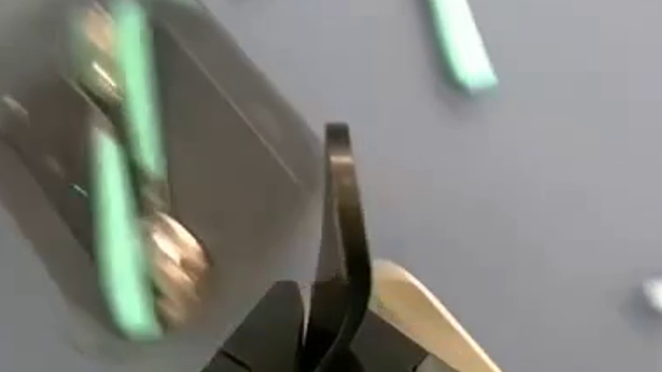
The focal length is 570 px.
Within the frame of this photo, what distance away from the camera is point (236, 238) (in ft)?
1.04

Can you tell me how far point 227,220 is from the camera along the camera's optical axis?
0.32 metres

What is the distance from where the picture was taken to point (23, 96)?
338mm

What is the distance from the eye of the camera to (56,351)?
29.9cm

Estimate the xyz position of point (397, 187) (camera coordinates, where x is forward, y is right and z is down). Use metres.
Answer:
(0.328, 0.036, 0.001)

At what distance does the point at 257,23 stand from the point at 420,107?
11.1 centimetres

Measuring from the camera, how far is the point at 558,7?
357mm

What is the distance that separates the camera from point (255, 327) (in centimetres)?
8.2

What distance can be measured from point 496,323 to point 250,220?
14.4 cm

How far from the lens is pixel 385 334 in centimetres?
8.3

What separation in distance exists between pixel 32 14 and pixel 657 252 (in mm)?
394

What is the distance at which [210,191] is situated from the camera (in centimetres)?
32.4

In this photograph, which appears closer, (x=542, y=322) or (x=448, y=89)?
(x=542, y=322)

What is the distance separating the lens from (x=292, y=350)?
3.01 inches

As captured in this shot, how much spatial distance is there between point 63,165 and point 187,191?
7.8cm

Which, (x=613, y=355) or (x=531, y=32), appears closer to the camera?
(x=613, y=355)

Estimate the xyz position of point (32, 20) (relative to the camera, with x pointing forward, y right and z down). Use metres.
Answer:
(0.351, -0.192, -0.107)

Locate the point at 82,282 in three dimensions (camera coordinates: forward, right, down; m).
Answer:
(0.309, -0.142, 0.055)

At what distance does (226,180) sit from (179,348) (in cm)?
9.8

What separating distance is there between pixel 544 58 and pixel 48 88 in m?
0.30
